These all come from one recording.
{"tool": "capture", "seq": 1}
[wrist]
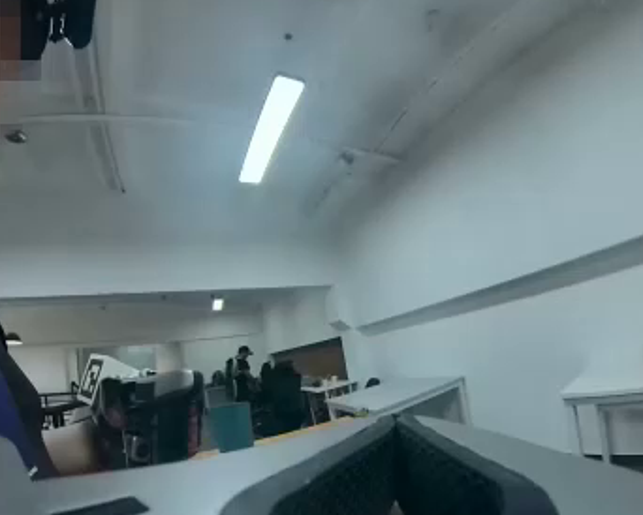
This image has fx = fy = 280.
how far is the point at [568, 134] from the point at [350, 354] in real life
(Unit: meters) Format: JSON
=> {"estimate_m": 4.00}
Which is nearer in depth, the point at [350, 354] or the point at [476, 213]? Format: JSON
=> {"estimate": "point at [476, 213]"}
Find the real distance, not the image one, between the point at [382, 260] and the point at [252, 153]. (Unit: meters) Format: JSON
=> {"estimate_m": 1.96}
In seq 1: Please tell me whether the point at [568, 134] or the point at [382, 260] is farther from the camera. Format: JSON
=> {"estimate": "point at [382, 260]"}
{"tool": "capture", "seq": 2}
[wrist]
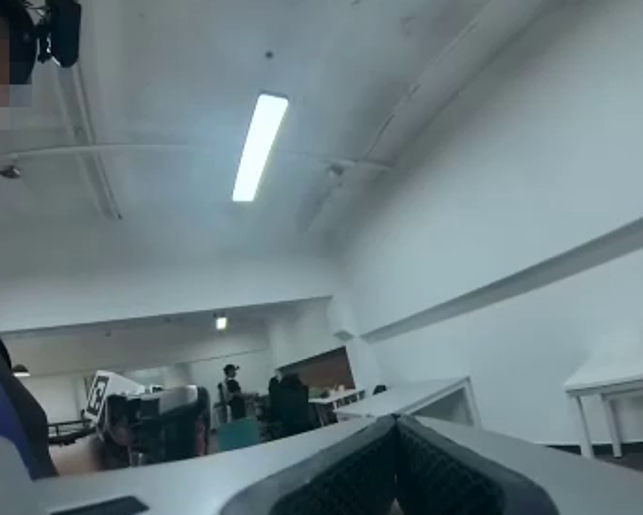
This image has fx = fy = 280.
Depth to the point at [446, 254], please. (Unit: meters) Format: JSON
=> {"estimate_m": 2.54}
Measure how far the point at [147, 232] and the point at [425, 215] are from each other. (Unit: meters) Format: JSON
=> {"estimate_m": 3.77}
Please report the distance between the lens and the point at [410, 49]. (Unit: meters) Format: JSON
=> {"estimate_m": 2.14}
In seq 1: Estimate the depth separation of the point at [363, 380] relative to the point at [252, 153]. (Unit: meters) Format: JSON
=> {"estimate_m": 1.54}
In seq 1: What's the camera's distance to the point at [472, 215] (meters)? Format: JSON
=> {"estimate_m": 2.27}
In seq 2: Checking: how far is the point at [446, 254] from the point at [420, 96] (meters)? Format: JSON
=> {"estimate_m": 1.54}
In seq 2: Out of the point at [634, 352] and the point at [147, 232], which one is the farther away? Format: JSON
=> {"estimate": "point at [147, 232]"}
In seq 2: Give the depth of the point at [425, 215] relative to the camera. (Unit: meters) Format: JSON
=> {"estimate_m": 2.79}
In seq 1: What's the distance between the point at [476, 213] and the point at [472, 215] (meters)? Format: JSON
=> {"estimate_m": 0.04}
